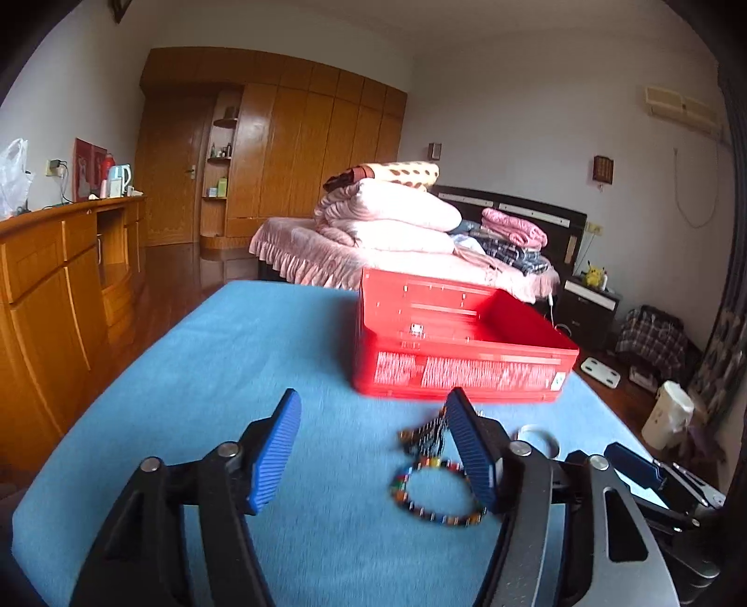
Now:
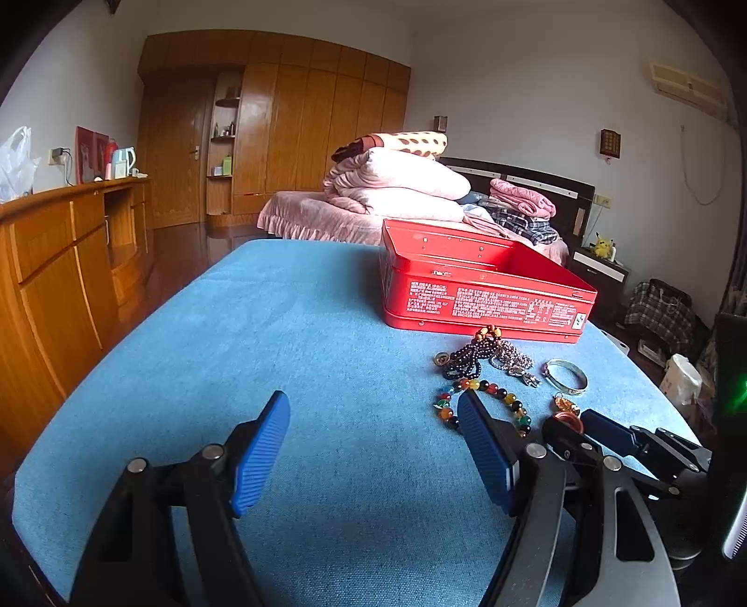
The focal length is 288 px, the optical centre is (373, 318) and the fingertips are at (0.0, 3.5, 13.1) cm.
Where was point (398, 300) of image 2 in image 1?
[366, 371]
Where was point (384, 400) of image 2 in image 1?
[341, 478]
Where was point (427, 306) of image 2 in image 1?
[395, 377]
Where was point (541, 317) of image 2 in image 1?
[516, 382]
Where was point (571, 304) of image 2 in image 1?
[549, 366]
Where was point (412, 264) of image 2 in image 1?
[379, 337]
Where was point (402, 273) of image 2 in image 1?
[369, 344]
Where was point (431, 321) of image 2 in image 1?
[399, 390]
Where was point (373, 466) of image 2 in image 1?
[324, 545]
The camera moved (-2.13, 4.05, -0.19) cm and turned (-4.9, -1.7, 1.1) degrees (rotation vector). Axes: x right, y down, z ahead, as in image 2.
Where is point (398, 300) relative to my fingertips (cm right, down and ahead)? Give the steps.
In image 1: (366, 371)
Lens distortion: small
Corrected for the turn = (366, 371) rotated by (4.9, 1.7, -1.1) degrees = (375, 346)
Parallax in y = 346 − 300 = 46 px
Pixels from centre = 346 − 318 = 28 px
Depth = (focal length × move down − pixels from centre × move ahead) ÷ parallax = (288 × 4.05 − 28 × (-0.19)) ÷ 46 = (1166.4 − (-5.32)) ÷ 46 = 1171.72 ÷ 46 = 25.5 cm
Right of the camera = (x − centre x) × depth ÷ focal length = (398 − 373) × 25.5 ÷ 288 = 2.2 cm
Down from the camera = (y − centre y) × depth ÷ focal length = (300 − 318) × 25.5 ÷ 288 = -1.6 cm
Offset = (right, down, depth) − fingertips = (2.2, -1.6, 25.5) − (0.0, 3.5, 13.1) = (2.2, -5.1, 12.4) cm
Would the fingertips close on that exact spot? no
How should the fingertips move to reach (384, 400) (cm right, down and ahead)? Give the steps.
In image 1: (341, 478)
Lens distortion: too large to triangulate
Depth by eye ≈ 18.3 cm
Right of the camera ≈ 0.7 cm
Down from the camera ≈ 5.4 cm
Offset = (right, down, depth) − fingertips = (0.7, 5.4, 18.3) − (0.0, 3.5, 13.1) = (0.7, 1.9, 5.2) cm
Would the fingertips close on that exact spot? no
